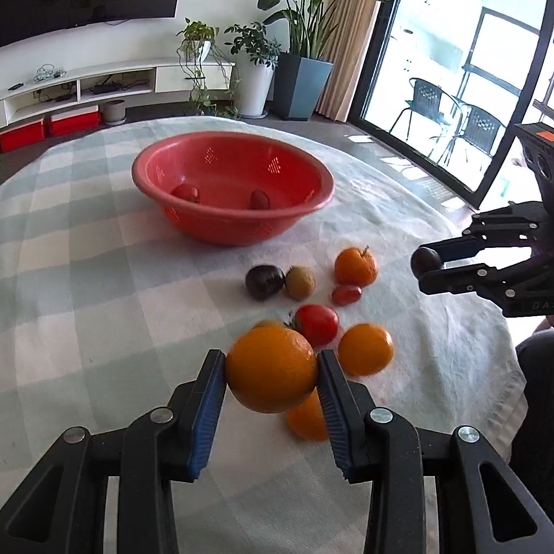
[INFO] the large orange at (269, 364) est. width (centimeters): 3.5
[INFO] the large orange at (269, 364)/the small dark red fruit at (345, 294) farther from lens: small dark red fruit
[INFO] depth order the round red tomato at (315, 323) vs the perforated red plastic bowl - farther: perforated red plastic bowl
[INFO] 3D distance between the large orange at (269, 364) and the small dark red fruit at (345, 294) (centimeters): 16.2
